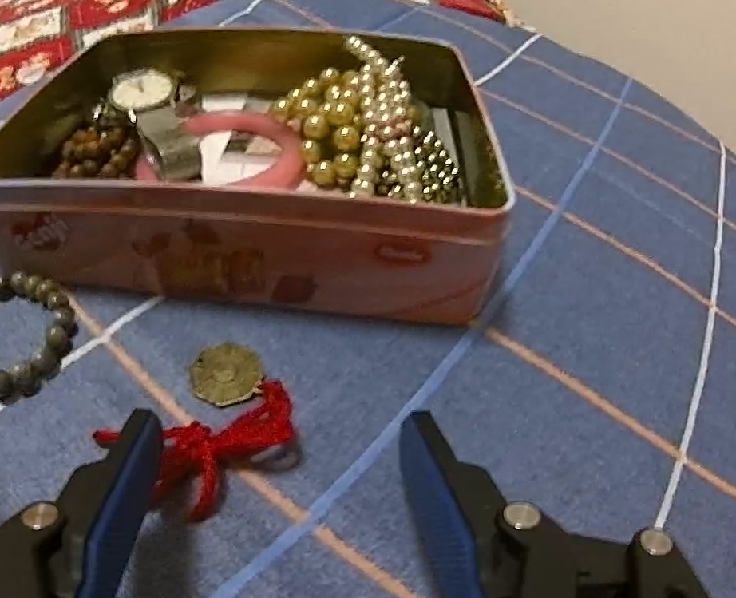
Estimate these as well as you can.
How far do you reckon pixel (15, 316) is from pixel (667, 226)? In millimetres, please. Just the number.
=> 304
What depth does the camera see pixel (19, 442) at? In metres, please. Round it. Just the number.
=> 0.11
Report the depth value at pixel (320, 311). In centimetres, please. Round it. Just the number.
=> 16
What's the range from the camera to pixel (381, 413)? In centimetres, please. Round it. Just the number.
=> 14
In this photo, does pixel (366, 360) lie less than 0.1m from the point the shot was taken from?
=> no
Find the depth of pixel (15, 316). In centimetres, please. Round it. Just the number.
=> 14
